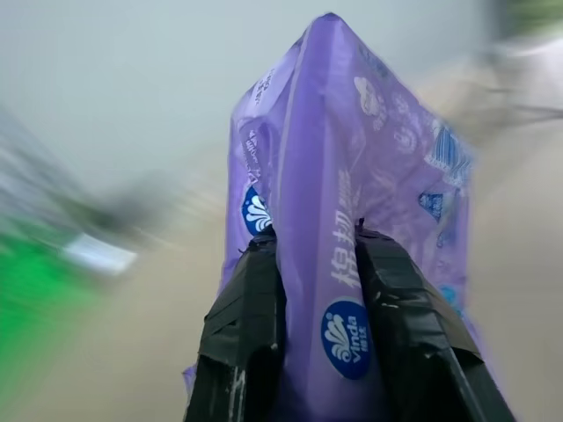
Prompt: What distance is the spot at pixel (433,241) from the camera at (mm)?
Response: The depth is 127 millimeters.

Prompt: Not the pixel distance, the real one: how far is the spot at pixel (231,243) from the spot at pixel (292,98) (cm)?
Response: Looks like 5.6 centimeters.

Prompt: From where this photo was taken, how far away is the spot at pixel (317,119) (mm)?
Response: It's about 73 millimeters away.

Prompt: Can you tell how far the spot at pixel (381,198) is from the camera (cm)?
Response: I'd say 11.2 centimeters.

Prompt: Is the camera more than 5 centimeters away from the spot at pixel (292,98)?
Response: Yes.

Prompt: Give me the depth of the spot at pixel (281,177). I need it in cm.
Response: I'd say 7.1 centimeters.

